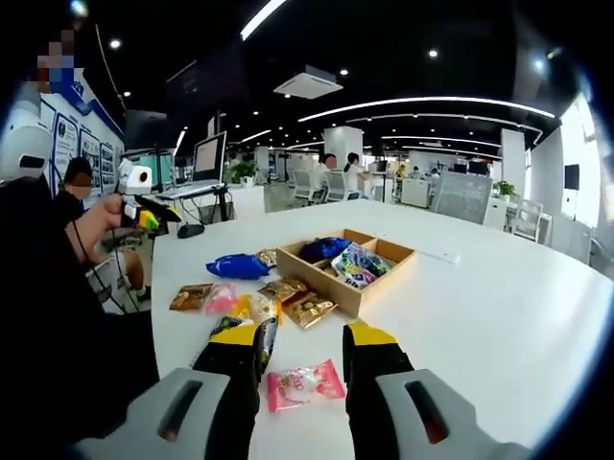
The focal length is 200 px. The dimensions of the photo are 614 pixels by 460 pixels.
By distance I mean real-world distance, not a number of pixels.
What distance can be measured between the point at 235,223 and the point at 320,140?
5.390m

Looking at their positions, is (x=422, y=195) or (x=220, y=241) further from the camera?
(x=422, y=195)

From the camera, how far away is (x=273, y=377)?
151mm

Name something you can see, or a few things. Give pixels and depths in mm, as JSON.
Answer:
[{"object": "wooden tray", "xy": [357, 292], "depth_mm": 244}]

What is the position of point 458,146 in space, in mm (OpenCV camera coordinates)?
(4636, -2634, 4301)

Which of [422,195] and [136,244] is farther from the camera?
[422,195]

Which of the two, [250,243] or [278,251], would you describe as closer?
[278,251]

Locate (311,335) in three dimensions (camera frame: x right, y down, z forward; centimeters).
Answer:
(1.0, 12.7, 22.8)

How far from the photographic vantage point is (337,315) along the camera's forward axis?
26.2 centimetres

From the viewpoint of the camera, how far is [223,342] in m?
0.077

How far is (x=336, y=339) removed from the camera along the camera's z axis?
0.721ft

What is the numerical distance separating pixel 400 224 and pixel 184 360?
741 mm

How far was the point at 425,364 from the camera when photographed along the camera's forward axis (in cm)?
16.0

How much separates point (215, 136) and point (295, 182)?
307.9 centimetres

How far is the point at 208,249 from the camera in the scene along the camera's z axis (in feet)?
1.627

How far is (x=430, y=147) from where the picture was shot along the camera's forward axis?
15.603 ft

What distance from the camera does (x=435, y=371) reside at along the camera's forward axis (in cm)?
14.7

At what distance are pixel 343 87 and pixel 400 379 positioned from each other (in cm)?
423.9
